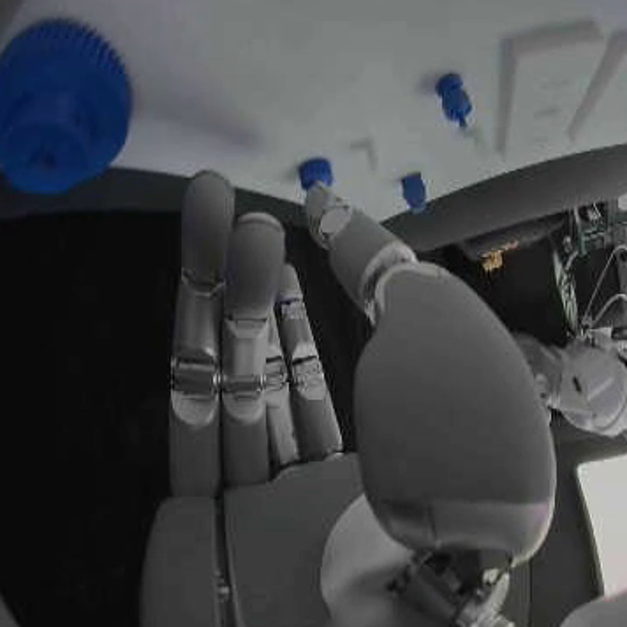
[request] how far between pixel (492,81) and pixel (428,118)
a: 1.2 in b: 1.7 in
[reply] b
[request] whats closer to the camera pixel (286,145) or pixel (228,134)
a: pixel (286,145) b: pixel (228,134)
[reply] b
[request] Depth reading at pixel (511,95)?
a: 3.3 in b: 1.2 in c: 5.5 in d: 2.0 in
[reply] a
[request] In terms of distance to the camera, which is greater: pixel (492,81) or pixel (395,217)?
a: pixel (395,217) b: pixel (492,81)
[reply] a
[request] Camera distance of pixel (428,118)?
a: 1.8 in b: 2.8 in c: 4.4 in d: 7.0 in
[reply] c
